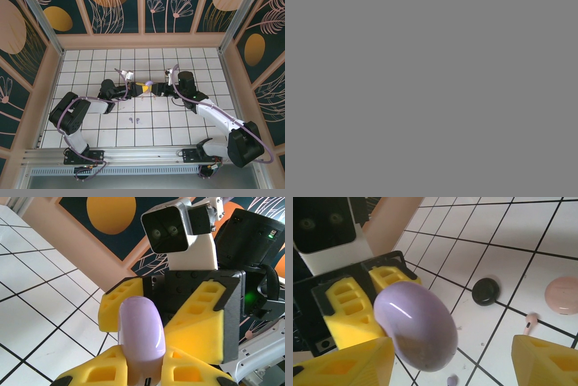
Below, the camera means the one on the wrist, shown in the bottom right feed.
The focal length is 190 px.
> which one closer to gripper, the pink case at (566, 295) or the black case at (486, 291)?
the pink case
